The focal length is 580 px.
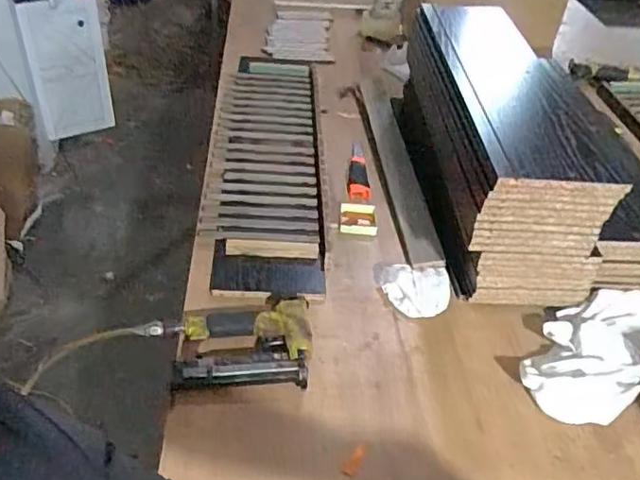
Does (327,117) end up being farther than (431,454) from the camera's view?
Yes

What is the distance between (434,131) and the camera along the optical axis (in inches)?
53.10

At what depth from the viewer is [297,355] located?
0.777 metres

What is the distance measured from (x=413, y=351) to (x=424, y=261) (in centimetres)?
18.3

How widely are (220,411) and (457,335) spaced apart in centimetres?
37.6

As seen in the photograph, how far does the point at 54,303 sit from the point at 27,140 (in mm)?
729

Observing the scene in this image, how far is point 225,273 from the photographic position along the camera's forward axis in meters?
0.910

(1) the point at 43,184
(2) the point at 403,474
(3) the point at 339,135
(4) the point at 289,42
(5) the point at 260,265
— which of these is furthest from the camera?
(1) the point at 43,184

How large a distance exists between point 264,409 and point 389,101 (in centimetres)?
88.3

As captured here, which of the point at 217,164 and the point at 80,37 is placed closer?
the point at 217,164

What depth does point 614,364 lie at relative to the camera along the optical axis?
2.640 ft

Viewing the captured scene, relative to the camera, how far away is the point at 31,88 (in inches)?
94.09

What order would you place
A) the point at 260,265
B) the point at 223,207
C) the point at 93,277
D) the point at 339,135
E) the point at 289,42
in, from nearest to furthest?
the point at 260,265 → the point at 223,207 → the point at 339,135 → the point at 289,42 → the point at 93,277

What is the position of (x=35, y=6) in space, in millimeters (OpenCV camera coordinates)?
(-1052, -864, 2125)

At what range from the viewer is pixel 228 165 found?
1.164 m

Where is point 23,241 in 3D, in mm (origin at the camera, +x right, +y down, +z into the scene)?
(-1111, 5, 2124)

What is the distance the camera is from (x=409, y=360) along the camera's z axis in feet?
2.752

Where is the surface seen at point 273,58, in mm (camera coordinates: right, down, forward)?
(-124, -485, 1557)

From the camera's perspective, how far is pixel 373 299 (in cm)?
91.9

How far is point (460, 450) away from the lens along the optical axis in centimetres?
71.8

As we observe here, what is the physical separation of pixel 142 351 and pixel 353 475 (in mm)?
325

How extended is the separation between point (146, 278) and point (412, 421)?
62.52 inches

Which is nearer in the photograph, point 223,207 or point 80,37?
point 223,207
